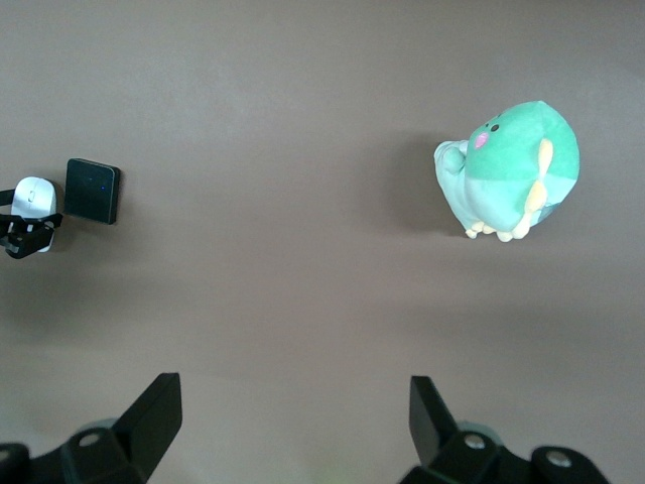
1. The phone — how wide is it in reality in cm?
8.0 centimetres
